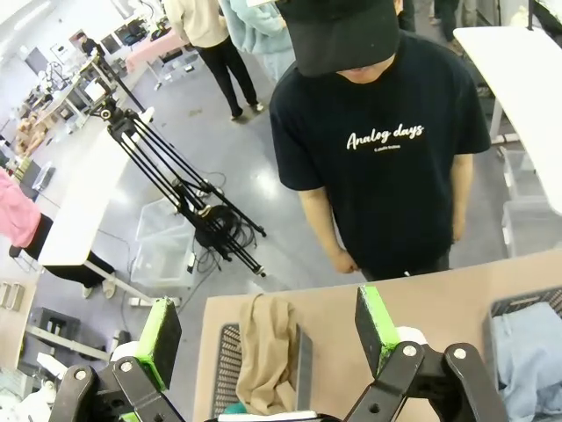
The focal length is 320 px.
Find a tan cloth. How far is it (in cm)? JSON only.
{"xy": [268, 321], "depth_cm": 68.0}
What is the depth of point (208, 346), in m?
0.900
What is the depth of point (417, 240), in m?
0.787
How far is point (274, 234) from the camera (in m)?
2.137
